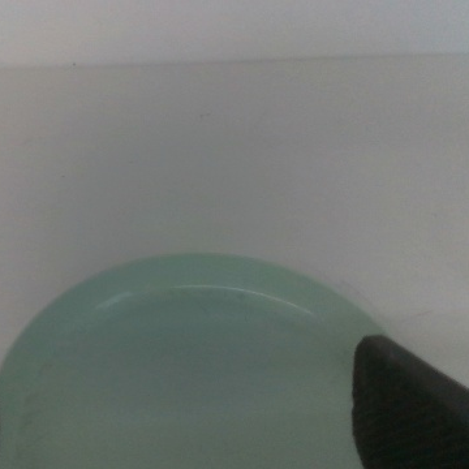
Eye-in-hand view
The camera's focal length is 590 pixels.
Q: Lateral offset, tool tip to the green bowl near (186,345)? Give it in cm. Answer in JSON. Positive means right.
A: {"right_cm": 0.9}
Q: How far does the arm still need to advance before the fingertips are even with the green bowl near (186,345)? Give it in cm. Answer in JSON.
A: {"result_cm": 15.3}
